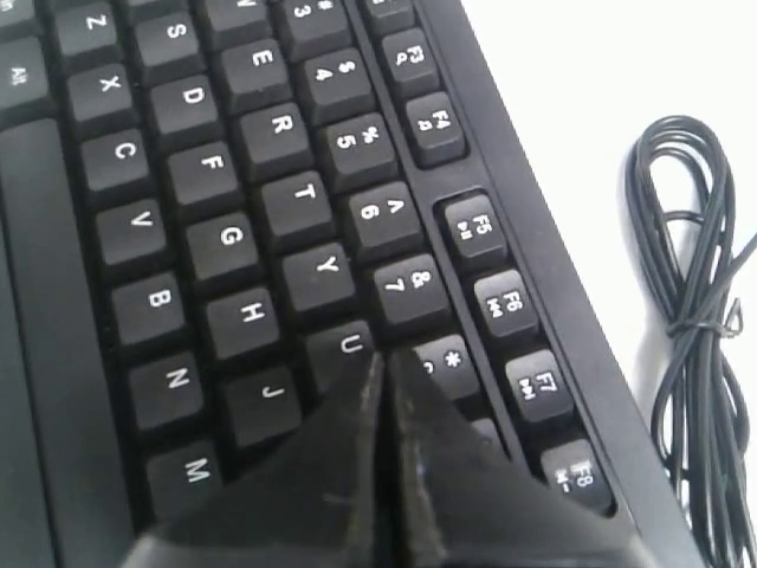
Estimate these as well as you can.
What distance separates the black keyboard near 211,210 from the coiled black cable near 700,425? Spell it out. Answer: twelve centimetres
